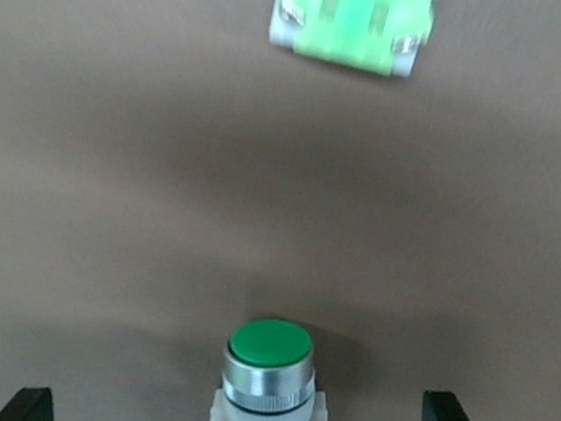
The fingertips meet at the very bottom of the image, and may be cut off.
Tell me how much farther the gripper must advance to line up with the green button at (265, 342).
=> about 0.028 m
